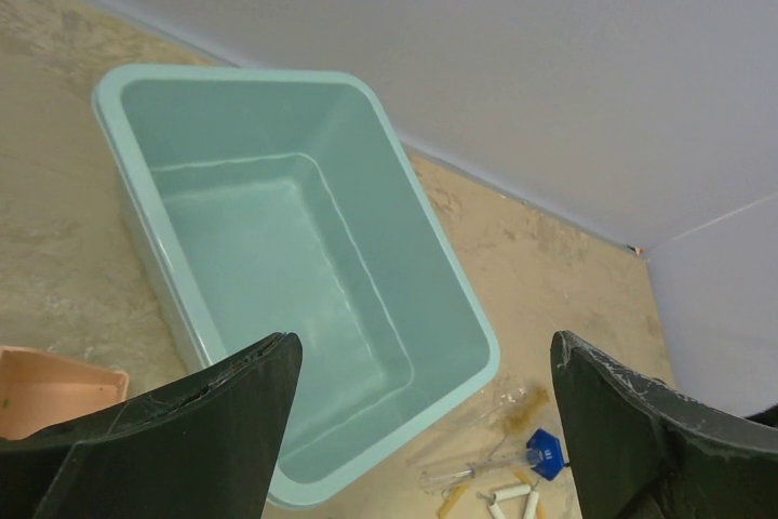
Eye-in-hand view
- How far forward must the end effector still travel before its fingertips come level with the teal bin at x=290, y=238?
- It's 25 cm.
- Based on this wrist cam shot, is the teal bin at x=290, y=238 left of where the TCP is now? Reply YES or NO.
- YES
